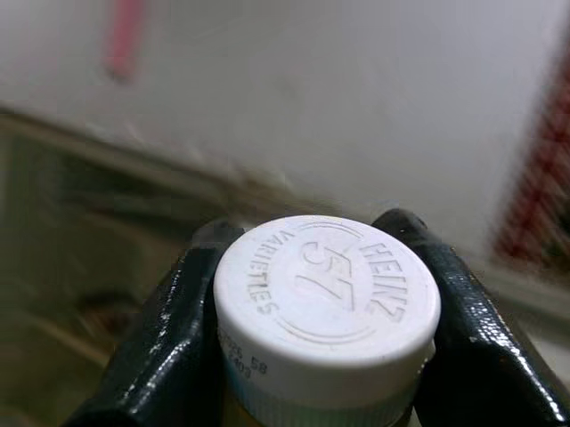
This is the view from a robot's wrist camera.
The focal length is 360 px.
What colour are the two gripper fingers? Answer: Black
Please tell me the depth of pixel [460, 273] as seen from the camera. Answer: about 66 mm
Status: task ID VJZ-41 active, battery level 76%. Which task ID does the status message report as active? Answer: VJZ-41
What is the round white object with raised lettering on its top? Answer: It is the cap of a Heinz container.
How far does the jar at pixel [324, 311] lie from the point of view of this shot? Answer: about 58 mm
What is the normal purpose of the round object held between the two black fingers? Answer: It is normally used to close a container and keep its contents sealed inside.
